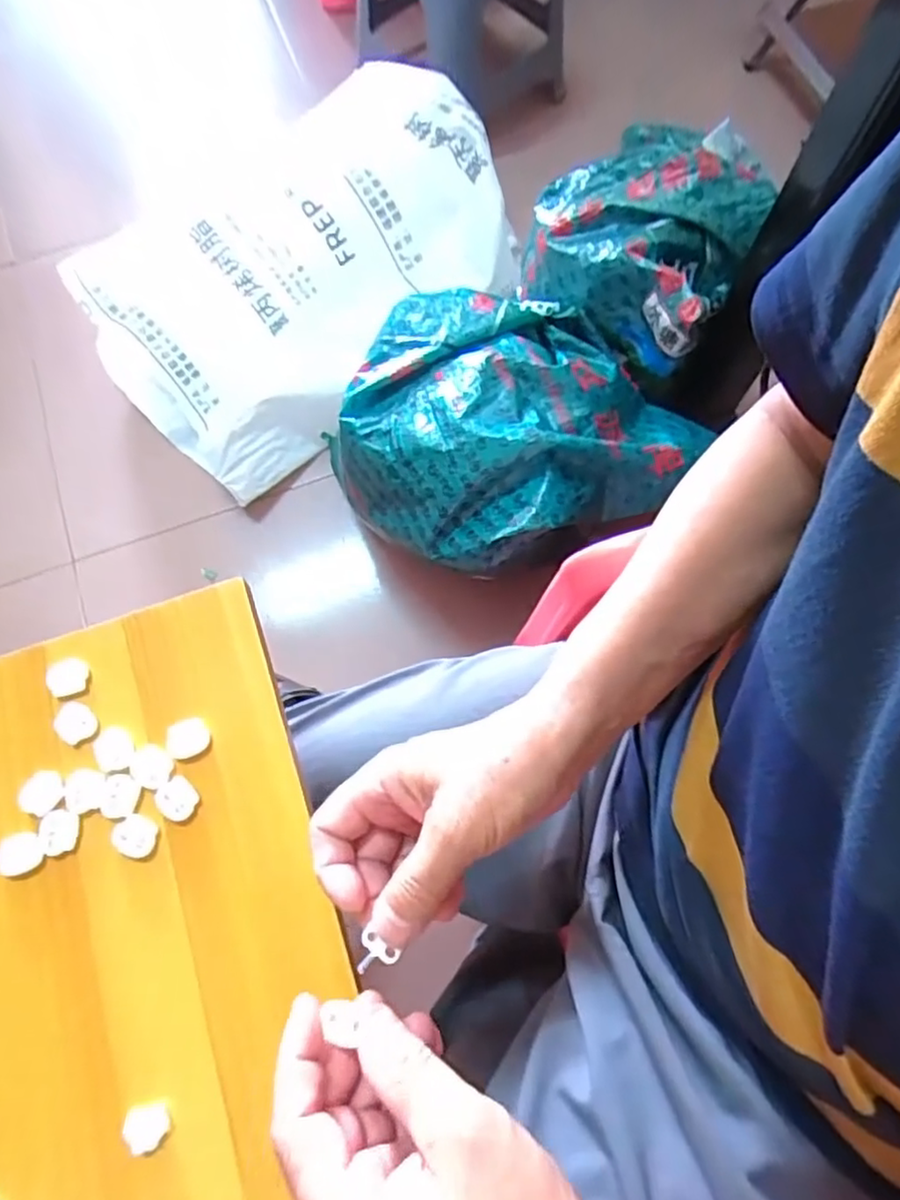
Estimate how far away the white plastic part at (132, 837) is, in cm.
34.5
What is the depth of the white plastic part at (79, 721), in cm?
36.2
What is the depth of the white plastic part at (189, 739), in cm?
35.9
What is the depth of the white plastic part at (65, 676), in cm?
36.9
